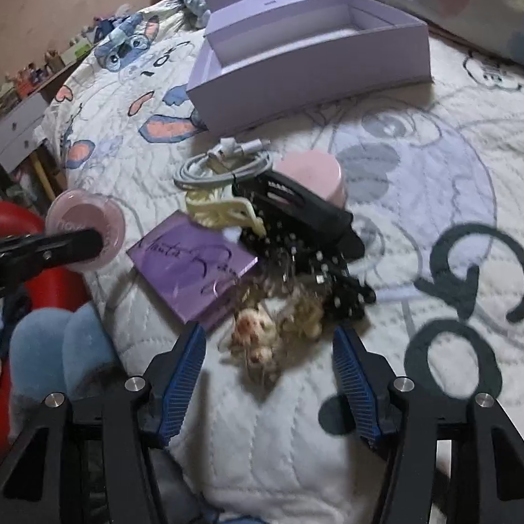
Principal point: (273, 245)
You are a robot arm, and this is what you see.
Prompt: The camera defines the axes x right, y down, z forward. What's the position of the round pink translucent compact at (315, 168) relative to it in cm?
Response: (2.8, -5.1, 17.3)

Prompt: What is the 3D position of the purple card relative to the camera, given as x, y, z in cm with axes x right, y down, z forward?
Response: (-4.6, 0.6, 15.6)

